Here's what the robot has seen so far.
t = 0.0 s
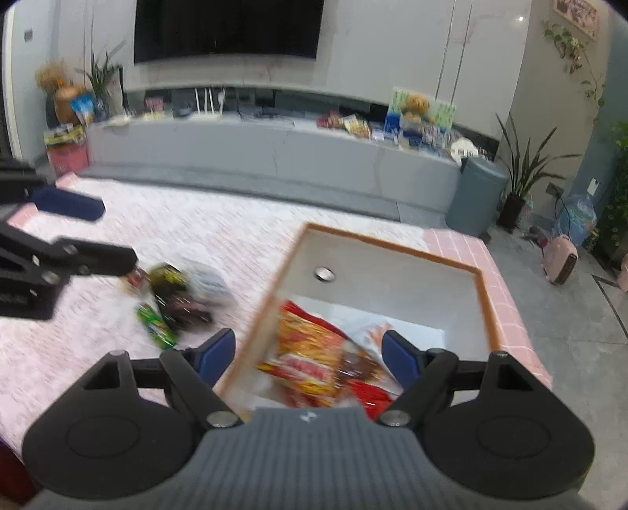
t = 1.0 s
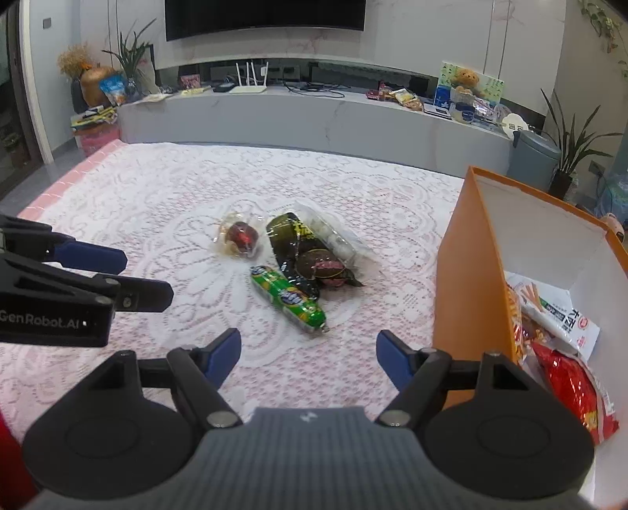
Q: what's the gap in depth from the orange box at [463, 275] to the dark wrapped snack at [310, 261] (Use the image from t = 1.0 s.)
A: Approximately 0.063 m.
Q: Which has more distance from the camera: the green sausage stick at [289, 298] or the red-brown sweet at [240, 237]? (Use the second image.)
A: The farther one is the red-brown sweet.
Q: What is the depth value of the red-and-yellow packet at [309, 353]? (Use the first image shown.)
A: 0.254 m.
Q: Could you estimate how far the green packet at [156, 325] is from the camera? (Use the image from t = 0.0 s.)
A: Roughly 0.297 m.
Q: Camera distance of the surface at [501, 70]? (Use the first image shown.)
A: About 1.138 m from the camera.
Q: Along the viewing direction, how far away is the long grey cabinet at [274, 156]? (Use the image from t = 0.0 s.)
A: It's about 1.501 m away.
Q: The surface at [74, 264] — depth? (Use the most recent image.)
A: Roughly 0.142 m.
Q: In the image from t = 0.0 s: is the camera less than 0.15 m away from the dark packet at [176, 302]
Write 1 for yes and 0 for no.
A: 0
